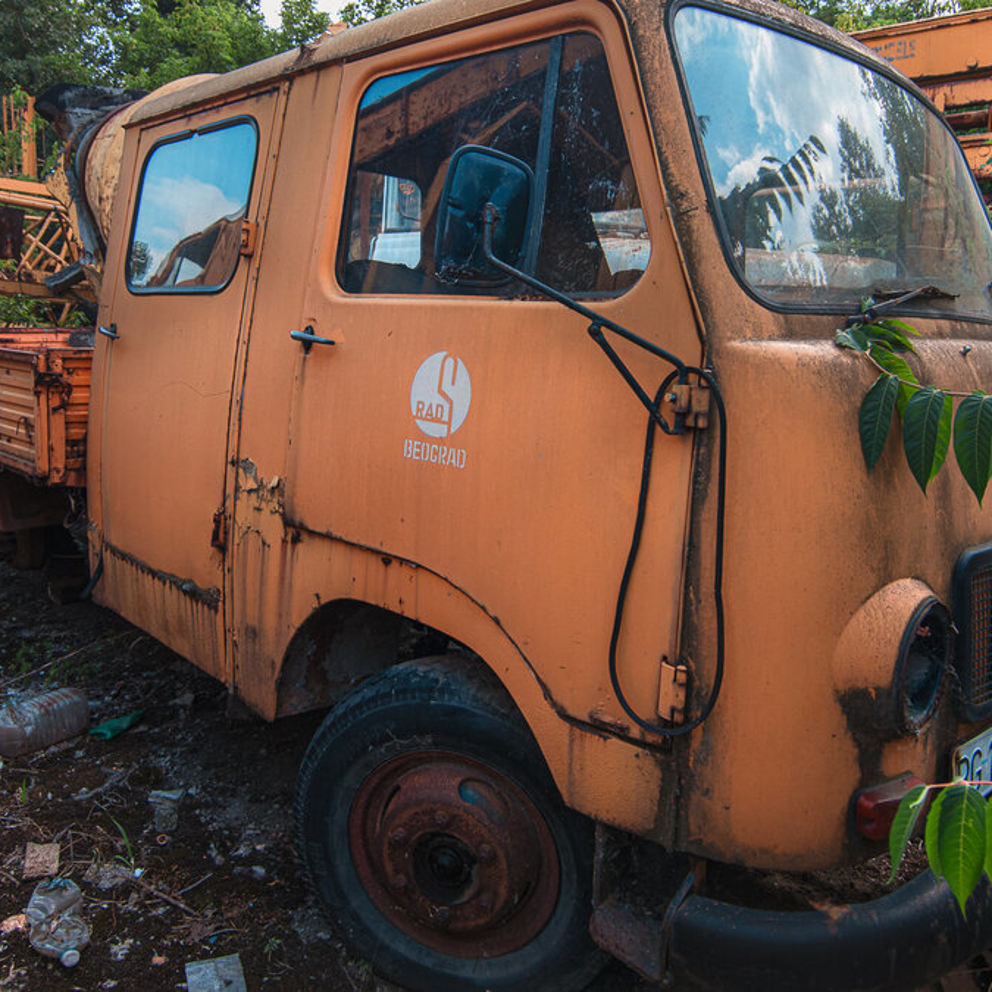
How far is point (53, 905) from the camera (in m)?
2.781
